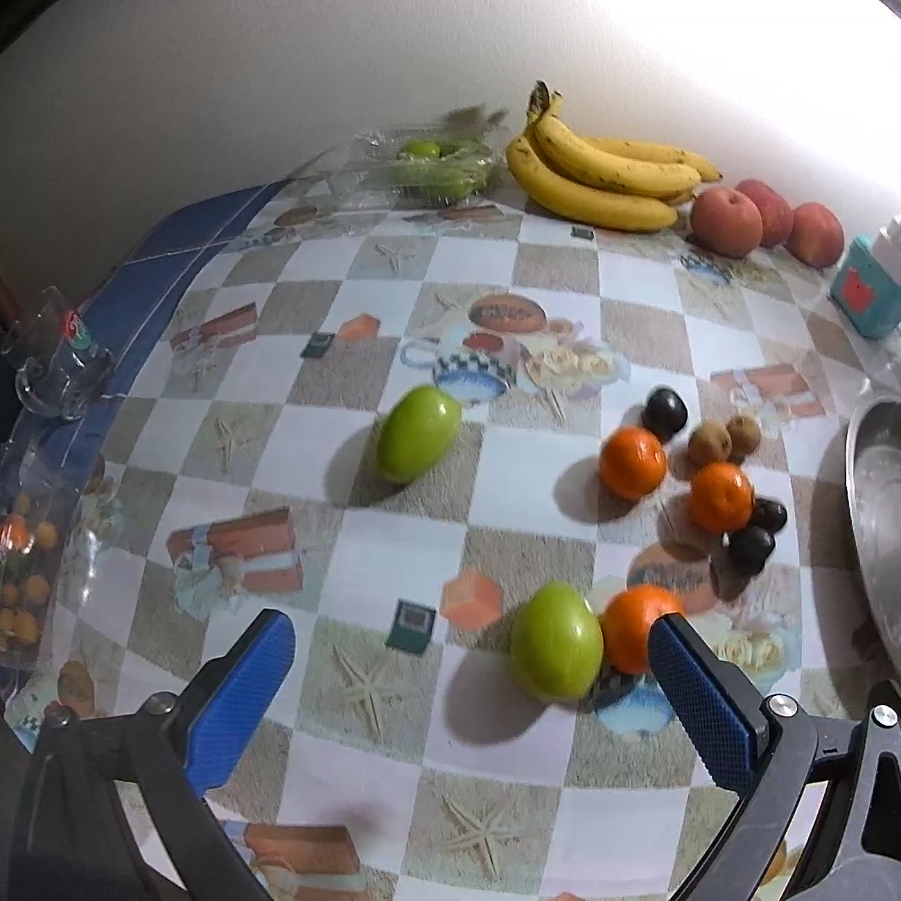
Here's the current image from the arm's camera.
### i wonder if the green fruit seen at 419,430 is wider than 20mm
yes

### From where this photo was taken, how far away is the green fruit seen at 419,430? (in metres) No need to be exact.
About 0.21m from the camera.

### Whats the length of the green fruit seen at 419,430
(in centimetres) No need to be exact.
About 5cm.

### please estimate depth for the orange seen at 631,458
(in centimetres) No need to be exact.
Somewhere near 20cm.

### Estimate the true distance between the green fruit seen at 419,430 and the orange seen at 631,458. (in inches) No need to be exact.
Roughly 4in in a straight line.

